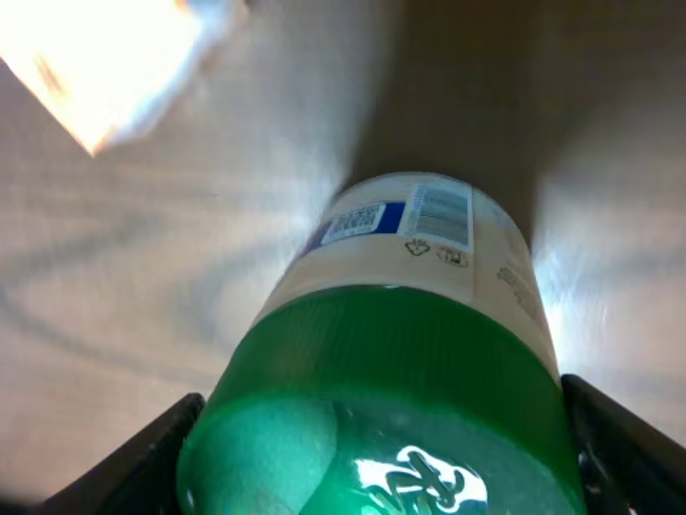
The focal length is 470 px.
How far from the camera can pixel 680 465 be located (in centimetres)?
5.8

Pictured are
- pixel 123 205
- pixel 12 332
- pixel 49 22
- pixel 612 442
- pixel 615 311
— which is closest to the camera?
pixel 612 442

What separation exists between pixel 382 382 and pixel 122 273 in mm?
150

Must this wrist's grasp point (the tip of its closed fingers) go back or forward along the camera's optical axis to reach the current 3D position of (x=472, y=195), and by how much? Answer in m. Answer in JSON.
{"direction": "forward", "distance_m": 0.025}

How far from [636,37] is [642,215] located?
45 millimetres

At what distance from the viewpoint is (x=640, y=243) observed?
0.12 m

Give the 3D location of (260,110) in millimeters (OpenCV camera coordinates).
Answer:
(-23, -42, 135)

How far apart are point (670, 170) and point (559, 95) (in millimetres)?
35

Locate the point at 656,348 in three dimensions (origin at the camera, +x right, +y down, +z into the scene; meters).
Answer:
(0.096, 0.028, 0.136)

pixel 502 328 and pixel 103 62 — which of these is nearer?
pixel 502 328

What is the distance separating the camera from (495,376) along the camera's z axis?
6.5 cm

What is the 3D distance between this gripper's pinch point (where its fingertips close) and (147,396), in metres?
0.15

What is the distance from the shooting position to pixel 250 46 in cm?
12.7

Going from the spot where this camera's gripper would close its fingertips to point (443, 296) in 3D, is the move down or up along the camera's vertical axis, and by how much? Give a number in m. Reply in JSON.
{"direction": "up", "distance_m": 0.028}

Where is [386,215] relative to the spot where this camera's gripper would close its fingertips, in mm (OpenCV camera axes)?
(4, -44, 5)

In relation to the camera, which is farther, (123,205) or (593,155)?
(123,205)

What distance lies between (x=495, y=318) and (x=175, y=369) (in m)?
0.16

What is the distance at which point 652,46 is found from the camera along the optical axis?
101mm

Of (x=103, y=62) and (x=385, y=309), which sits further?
(x=103, y=62)

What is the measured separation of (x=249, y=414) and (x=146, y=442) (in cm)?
1.8

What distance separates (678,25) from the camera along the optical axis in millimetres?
98

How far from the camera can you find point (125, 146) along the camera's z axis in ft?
0.50

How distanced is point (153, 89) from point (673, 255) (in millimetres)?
155

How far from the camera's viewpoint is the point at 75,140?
15.8 centimetres

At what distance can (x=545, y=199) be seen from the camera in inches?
4.90

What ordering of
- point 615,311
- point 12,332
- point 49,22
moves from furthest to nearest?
point 12,332, point 615,311, point 49,22

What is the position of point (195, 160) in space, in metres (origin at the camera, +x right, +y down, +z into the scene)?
(-0.046, -0.030, 0.149)
